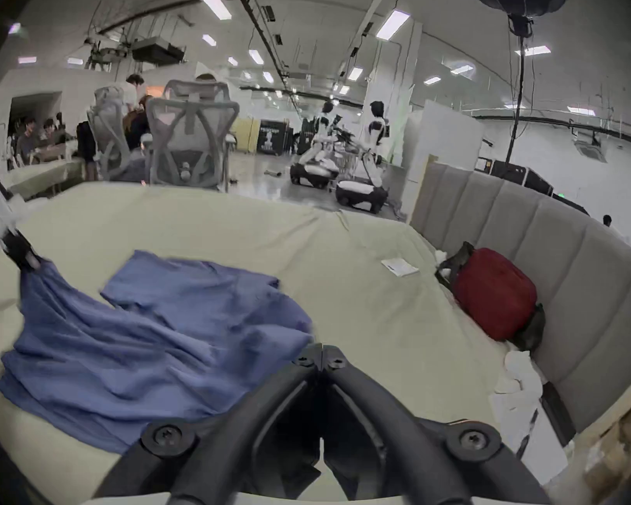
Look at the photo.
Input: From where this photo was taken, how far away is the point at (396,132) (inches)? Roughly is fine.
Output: Estimated at 121 inches.
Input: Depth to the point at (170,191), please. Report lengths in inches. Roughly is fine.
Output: That's 34 inches.
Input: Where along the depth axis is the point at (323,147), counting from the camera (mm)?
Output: It's 3461 millimetres away.
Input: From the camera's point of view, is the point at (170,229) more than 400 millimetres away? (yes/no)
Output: yes
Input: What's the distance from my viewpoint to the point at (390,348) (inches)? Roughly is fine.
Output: The point at (390,348) sits about 14 inches away.
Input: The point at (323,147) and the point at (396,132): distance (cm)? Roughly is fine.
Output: 124 centimetres or so.
